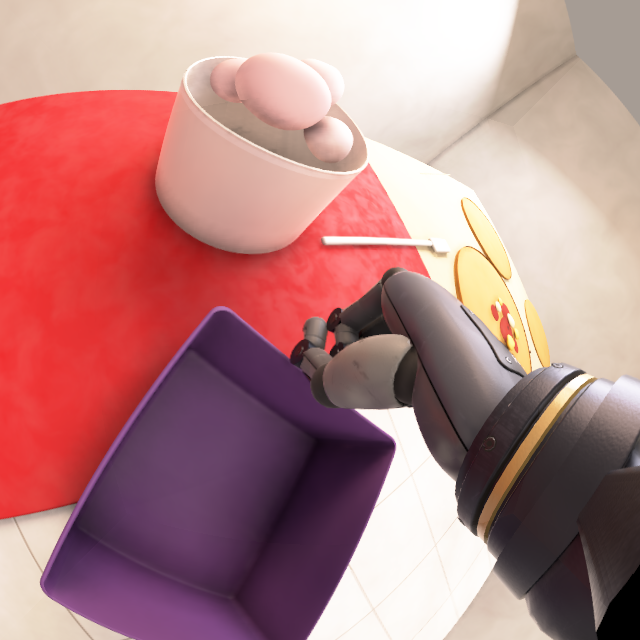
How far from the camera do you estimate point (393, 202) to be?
2.053 feet

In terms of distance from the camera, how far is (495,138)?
1797 millimetres

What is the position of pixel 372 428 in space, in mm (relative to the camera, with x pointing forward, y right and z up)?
(211, 41, -85)

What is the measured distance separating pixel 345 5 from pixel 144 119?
126.4cm

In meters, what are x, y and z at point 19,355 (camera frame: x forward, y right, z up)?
(0.158, -0.277, -0.033)

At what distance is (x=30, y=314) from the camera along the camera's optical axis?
0.571ft

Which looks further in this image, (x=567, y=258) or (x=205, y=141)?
(x=567, y=258)

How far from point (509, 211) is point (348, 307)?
2520mm

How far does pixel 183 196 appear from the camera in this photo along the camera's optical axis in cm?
26.2

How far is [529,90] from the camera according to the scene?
1384 mm

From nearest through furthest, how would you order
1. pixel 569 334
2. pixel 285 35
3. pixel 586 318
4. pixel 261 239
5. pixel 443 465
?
pixel 443 465 < pixel 261 239 < pixel 285 35 < pixel 586 318 < pixel 569 334

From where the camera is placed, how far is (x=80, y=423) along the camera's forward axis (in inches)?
7.03

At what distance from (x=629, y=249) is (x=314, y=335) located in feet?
8.416

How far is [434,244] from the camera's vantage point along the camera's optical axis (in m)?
0.637

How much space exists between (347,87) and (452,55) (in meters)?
0.752

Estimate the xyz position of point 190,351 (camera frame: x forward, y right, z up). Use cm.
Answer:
(25.5, -12.5, -3.0)

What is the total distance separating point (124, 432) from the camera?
114mm

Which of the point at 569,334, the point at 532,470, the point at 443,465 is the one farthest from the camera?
the point at 569,334

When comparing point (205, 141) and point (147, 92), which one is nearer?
point (205, 141)

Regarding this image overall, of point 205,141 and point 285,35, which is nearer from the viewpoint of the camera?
point 205,141

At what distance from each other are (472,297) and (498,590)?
7.794ft

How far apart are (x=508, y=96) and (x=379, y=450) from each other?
2827mm

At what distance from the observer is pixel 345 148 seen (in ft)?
0.881
